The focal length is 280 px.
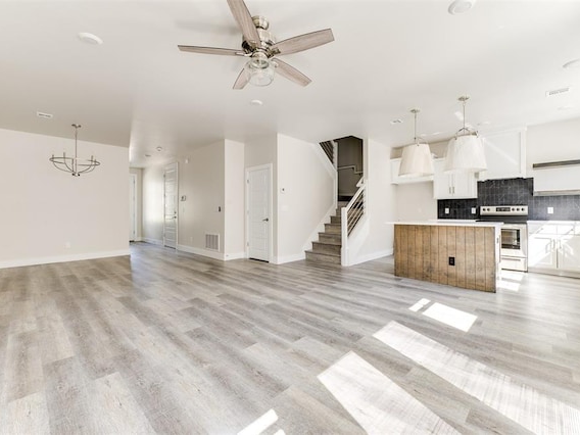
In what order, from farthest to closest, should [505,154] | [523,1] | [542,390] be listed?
[505,154] > [523,1] > [542,390]

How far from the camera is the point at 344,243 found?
5511mm

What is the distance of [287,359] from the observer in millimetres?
2049

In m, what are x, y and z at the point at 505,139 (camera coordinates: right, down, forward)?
(4.09, -1.48, 5.22)

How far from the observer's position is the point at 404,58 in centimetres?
293

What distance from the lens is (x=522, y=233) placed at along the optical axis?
15.8 feet

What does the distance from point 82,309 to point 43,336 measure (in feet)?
2.15

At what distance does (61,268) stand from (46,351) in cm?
406

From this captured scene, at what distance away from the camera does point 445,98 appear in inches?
155

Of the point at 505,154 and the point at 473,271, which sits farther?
the point at 505,154

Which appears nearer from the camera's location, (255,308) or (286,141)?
(255,308)

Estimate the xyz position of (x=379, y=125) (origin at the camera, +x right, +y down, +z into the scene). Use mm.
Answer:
(1661, -1712, 5132)

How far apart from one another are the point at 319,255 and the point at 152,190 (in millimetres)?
6528

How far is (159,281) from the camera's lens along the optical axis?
431 cm

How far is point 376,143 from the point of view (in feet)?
20.5

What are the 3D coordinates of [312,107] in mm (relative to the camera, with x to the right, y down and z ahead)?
(357, -1689, 4271)

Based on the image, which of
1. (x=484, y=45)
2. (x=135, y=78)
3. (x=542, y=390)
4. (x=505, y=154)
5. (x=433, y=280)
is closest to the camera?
(x=542, y=390)

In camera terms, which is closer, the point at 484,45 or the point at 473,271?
the point at 484,45

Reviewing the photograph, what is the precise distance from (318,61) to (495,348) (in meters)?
3.12

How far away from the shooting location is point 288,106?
4.23m

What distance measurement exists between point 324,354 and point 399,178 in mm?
5523

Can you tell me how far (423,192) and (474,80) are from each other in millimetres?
3572

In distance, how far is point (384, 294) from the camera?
3607mm
